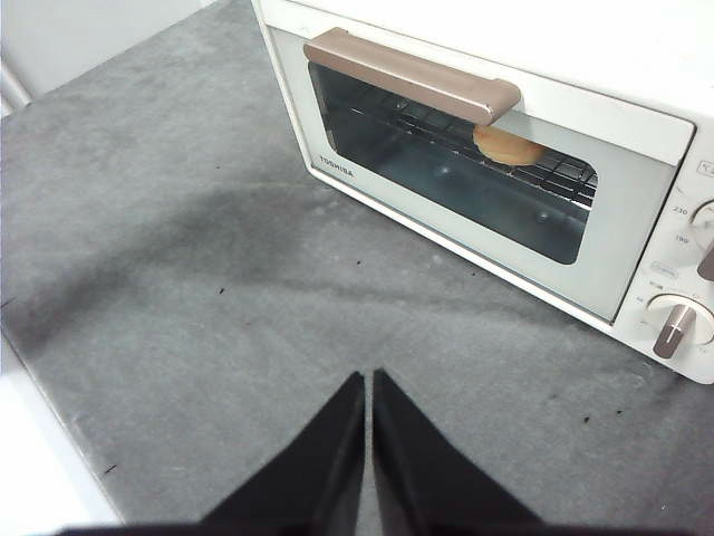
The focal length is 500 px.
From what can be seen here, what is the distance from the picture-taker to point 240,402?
379 mm

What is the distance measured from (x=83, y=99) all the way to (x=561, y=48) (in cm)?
66.9

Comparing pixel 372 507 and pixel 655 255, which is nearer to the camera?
pixel 655 255

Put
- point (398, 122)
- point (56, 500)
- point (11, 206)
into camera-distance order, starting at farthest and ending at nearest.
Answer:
point (11, 206)
point (398, 122)
point (56, 500)

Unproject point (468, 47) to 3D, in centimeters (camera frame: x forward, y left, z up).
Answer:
(26.0, -5.2, 11.3)

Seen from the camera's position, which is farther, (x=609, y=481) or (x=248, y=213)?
(x=248, y=213)

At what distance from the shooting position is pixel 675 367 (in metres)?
0.316

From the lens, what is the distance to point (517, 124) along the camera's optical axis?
27.4 cm

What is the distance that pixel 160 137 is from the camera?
0.608m

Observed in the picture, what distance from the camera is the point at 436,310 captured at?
1.320 feet

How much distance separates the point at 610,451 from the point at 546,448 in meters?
0.039

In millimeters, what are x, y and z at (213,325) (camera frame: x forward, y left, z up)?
(427, 129, -50)

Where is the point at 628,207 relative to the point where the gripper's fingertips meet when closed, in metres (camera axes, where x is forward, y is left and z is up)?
(0.137, -0.134, 0.060)

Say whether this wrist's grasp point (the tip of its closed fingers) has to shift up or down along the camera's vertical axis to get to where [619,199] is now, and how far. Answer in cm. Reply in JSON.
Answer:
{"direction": "up", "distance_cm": 6.4}

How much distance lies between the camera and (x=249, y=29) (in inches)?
29.29

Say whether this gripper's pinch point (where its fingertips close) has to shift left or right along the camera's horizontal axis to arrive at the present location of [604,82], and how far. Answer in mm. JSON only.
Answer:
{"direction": "right", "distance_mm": 105}

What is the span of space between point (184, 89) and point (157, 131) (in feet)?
0.281

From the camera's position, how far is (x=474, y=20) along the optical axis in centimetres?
26.8

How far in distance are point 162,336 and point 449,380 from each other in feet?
0.795

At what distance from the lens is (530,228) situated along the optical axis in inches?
15.96

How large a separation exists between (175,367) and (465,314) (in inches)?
9.31

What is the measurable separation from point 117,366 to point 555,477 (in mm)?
341

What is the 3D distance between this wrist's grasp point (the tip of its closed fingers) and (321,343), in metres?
0.281

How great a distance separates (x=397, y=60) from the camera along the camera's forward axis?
287 mm

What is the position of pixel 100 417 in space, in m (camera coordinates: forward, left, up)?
(0.389, 0.204, -0.116)

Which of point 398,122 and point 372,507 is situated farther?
point 398,122

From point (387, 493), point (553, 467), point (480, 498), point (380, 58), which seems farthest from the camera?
point (553, 467)
